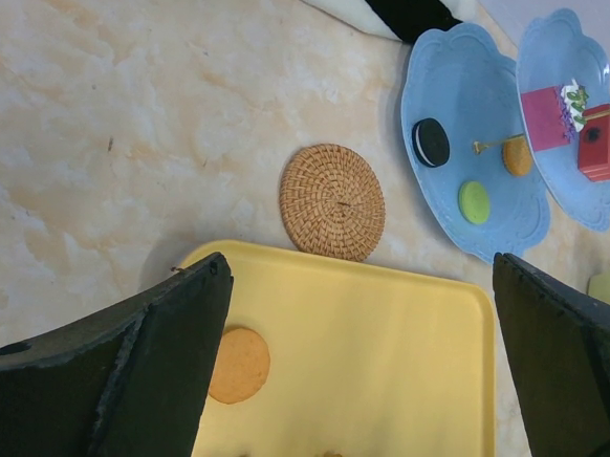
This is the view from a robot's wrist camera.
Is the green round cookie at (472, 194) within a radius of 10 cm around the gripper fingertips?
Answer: No
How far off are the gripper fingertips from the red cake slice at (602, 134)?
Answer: 35.7 cm
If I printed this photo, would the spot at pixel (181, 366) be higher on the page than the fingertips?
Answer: No
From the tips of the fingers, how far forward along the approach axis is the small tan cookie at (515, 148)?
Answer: 29.5 cm
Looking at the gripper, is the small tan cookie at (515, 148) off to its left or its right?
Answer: Right
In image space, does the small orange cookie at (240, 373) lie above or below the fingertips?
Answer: Below
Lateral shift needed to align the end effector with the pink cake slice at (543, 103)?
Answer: Right 14.0 cm
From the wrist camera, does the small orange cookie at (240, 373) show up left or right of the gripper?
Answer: Left
